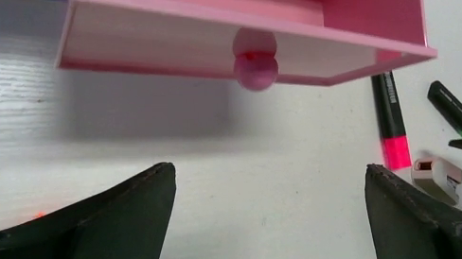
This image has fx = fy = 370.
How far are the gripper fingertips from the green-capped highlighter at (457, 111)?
36.7 cm
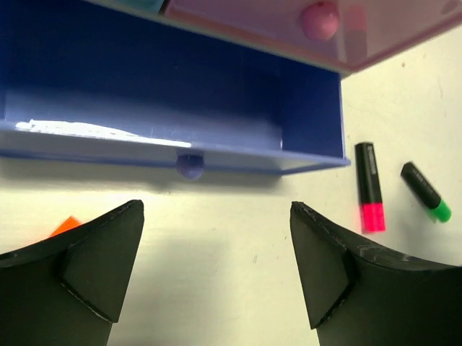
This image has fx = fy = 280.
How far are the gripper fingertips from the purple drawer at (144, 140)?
5.0 cm
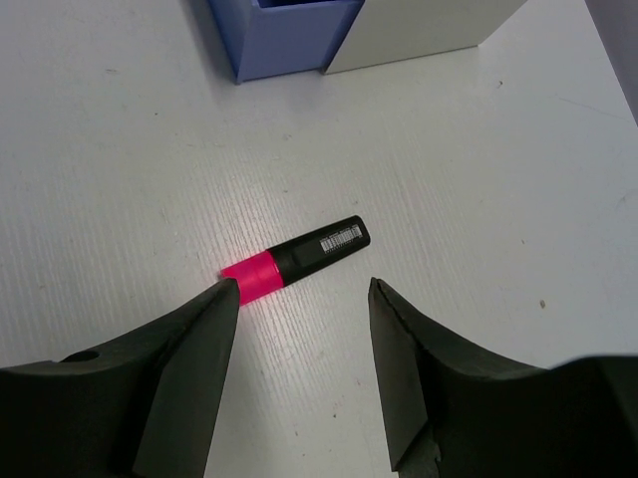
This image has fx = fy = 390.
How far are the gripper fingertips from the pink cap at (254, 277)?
10.1 cm
